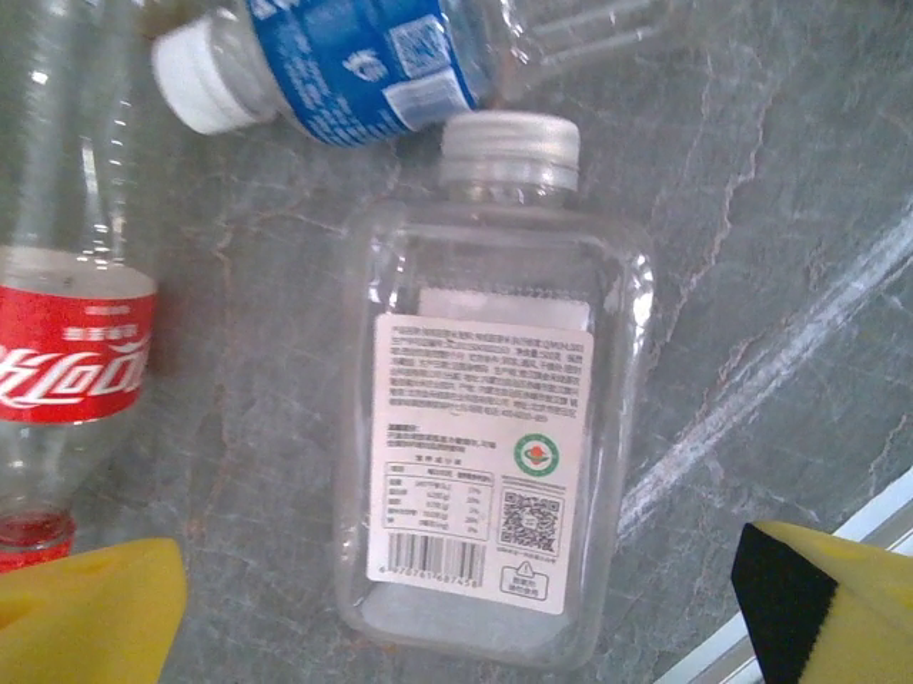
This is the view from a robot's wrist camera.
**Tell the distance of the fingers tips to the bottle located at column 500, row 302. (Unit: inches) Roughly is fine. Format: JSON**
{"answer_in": 3}

